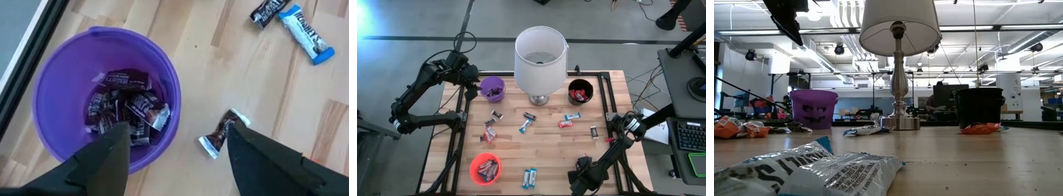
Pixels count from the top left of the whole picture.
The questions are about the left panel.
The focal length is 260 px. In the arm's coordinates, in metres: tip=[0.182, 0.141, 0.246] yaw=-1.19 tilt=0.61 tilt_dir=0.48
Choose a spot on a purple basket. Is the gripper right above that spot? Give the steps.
Purple basket: pixel (106, 102)
Where the gripper would land: (177, 150)
Gap right in the picture ~ -0.093 m
Gap up in the picture ~ 0.062 m
Picture right, in the arm's axes = (cos(yaw), sin(yaw)) = (cos(-1.19), sin(-1.19)) = (0.372, -0.928)
Picture up, in the arm's axes = (-sin(yaw), cos(yaw)) = (0.928, 0.372)
Move = gap right * picture right + gap up * picture up = -0.093 * (0.372, -0.928) + 0.062 * (0.928, 0.372) = (0.023, 0.109) m
New position = tip + move = (0.182, 0.141) + (0.023, 0.109) = (0.205, 0.250) m
Length of the move = sqrt(0.023**2 + 0.109**2) = 0.111 m
Lined up (within 0.02 m)? 0.111 >= 0.02, so no
